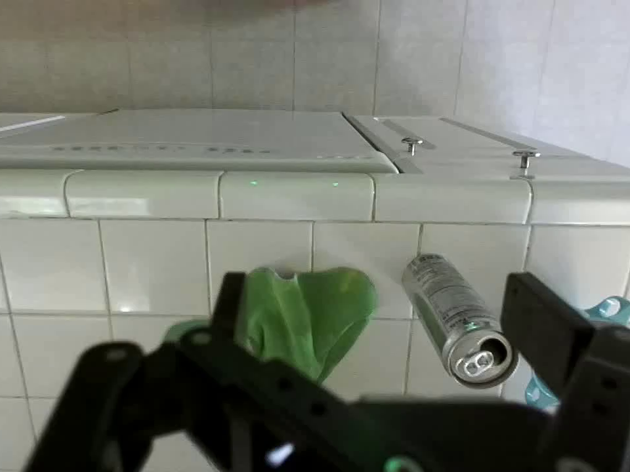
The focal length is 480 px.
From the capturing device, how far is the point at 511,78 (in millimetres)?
1383

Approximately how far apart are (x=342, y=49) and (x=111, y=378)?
53.23 inches

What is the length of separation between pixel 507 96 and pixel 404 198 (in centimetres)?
108.0

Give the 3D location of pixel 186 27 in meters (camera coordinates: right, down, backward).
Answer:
(-0.347, -0.563, -1.282)

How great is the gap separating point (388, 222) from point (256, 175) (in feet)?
0.469

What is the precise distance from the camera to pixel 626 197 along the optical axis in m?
0.501

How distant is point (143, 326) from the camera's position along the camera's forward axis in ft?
1.726

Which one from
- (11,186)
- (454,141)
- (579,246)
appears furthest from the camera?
(454,141)

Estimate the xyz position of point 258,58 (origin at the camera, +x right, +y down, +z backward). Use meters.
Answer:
(-0.158, -0.492, -1.321)

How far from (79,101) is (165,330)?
106.6 centimetres

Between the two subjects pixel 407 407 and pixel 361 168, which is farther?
pixel 361 168

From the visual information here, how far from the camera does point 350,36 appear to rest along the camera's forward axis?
1.320m

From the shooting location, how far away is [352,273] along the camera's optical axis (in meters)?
0.507

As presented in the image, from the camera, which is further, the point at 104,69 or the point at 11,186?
the point at 104,69

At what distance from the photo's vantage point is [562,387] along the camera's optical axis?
5.30 inches

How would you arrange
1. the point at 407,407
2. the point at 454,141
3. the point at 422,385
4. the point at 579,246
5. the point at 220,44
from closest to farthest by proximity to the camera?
the point at 407,407
the point at 579,246
the point at 422,385
the point at 454,141
the point at 220,44

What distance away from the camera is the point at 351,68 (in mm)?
1348

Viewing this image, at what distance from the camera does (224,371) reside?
10.0cm

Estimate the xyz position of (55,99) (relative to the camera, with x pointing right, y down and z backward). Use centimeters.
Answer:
(-73.7, -38.9, -132.8)

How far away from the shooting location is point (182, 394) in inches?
4.43

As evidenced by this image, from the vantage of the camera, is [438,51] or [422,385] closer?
[422,385]

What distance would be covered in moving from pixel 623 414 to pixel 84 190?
0.487m
